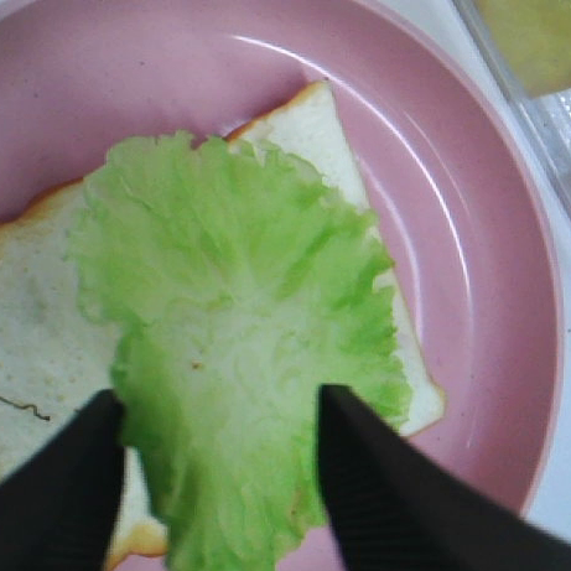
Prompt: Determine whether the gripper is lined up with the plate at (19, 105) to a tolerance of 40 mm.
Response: no

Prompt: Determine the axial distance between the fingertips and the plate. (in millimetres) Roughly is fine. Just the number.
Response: 72

